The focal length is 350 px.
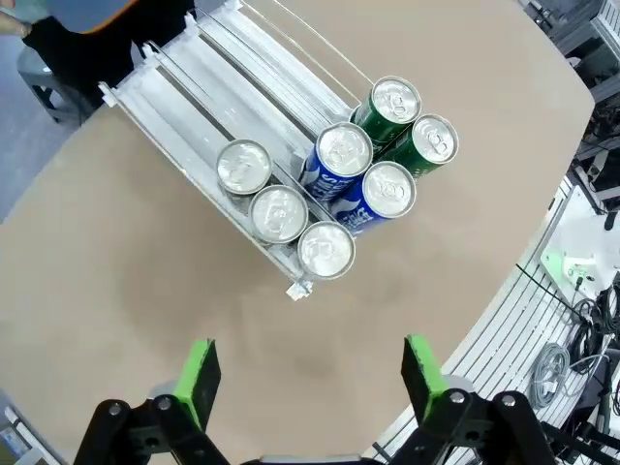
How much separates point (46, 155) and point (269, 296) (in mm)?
1406

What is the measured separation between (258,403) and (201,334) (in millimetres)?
114

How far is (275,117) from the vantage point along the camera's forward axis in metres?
0.43

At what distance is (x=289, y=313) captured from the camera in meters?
0.42

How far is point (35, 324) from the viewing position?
36.1 cm

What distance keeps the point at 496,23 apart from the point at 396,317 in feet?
1.93

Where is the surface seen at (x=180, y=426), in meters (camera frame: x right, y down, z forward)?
(-0.038, 0.056, 0.086)

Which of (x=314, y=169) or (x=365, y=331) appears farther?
(x=365, y=331)

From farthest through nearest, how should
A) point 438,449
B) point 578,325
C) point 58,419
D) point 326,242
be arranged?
1. point 578,325
2. point 58,419
3. point 326,242
4. point 438,449

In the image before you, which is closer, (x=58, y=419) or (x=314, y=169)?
(x=314, y=169)

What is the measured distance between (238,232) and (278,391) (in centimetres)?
20.8

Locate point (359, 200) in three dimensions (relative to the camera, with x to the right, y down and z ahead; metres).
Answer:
(0.043, -0.031, 0.307)

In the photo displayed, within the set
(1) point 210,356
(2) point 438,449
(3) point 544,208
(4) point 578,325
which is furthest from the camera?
(4) point 578,325

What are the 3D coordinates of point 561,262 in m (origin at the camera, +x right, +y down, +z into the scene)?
(0.560, 0.061, 0.639)

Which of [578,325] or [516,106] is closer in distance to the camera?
[516,106]

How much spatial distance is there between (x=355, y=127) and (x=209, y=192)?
20.1cm

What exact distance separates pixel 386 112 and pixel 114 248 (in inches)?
13.92

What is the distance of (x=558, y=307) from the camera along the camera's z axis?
0.65 metres

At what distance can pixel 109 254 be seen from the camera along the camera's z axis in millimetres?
390

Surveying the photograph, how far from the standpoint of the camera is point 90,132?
396 millimetres

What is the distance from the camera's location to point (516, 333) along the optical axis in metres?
0.62

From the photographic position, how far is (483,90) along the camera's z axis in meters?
0.50

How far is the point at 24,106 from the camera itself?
3.836ft
